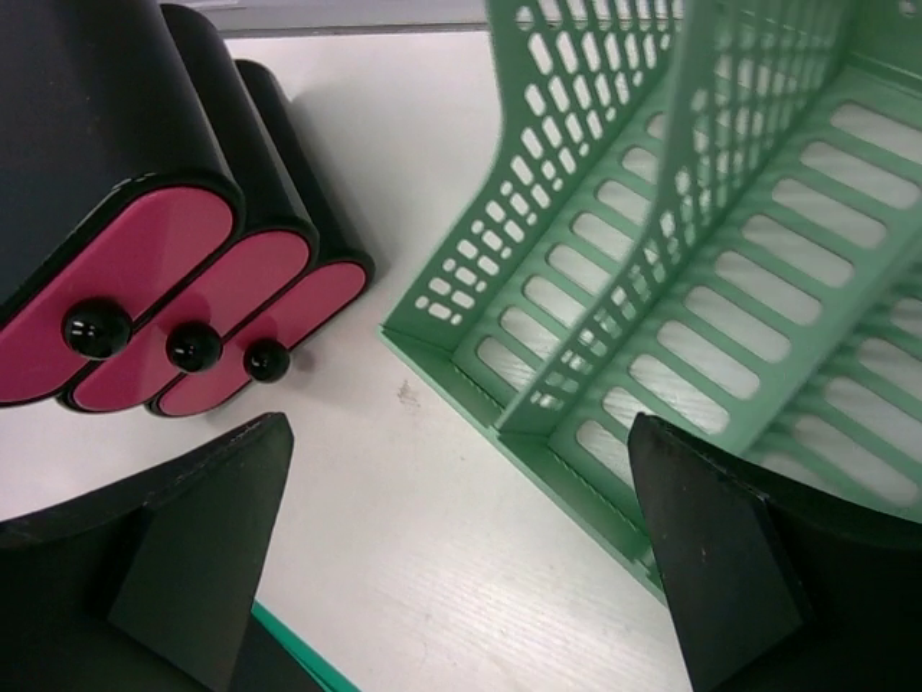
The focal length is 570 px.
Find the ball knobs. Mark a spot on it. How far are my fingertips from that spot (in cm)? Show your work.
Where the fingertips would meet: pixel (456, 423), depth ≈ 14.9 cm
Ball knobs: pixel (98, 330), depth ≈ 27.2 cm
Forward = object depth − fingertip depth = 27.2 − 14.9 = 12.3 cm
Right of the fingertips ≈ -17.3 cm
Down from the fingertips ≈ -2.7 cm
Distance = √(forward² + right² + down²) = √(12.3² + (-17.3)² + (-2.7)²) = 21.4 cm
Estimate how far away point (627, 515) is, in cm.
30.1
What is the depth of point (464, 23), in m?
0.410
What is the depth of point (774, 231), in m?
0.294
